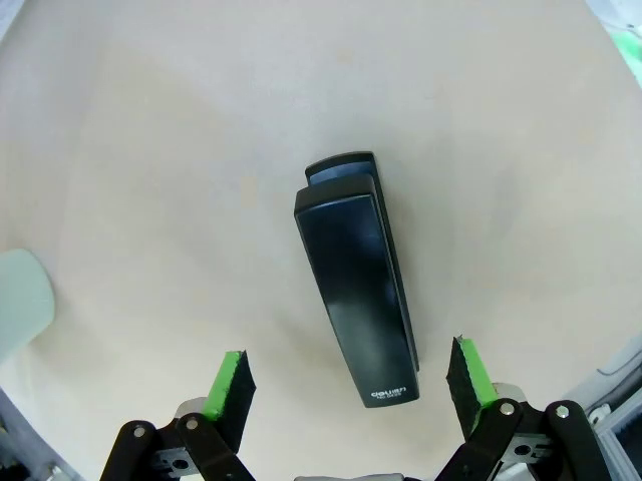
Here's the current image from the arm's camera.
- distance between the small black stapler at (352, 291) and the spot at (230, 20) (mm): 148
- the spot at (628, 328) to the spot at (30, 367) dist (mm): 495
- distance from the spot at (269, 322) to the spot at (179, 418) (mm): 110
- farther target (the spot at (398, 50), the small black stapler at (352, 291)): spot at (398, 50)
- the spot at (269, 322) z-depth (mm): 203
